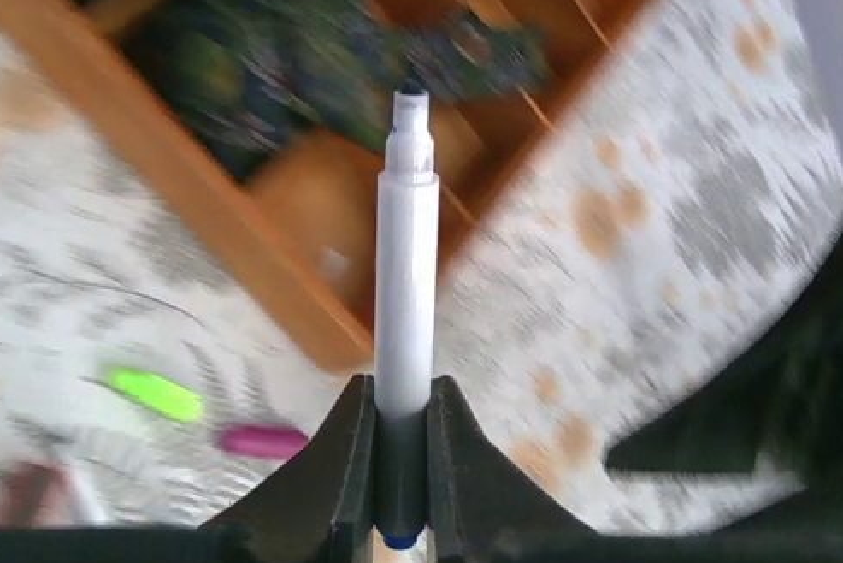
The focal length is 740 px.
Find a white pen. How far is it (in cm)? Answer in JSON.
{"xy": [409, 187], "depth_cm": 10.5}
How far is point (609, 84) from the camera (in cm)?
51.6
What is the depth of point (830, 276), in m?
0.237
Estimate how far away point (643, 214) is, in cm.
51.2
